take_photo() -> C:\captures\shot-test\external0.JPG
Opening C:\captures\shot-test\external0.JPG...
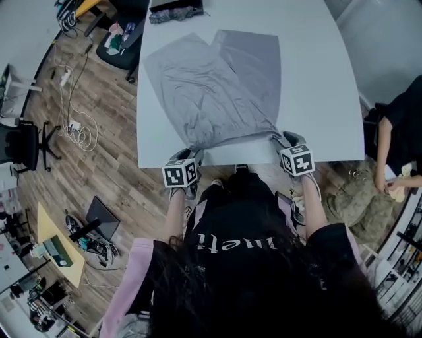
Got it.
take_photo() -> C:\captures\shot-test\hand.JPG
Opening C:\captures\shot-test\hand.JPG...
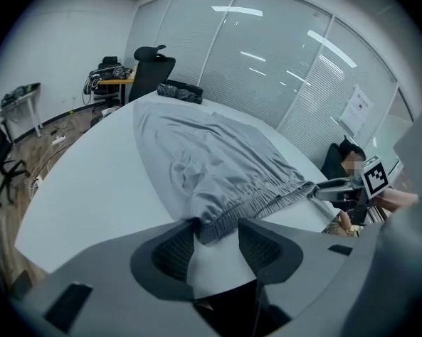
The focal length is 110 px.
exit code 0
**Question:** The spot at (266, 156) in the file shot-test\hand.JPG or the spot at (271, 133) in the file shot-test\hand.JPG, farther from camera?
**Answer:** spot at (271, 133) in the file shot-test\hand.JPG

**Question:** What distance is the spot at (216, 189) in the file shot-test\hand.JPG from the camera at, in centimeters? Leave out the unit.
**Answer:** 12.6

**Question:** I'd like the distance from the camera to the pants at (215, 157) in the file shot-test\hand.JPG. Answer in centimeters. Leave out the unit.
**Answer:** 19.9

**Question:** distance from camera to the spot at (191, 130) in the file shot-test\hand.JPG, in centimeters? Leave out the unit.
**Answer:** 25.7

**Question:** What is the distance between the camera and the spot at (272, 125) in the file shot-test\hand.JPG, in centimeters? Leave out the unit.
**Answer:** 102.7

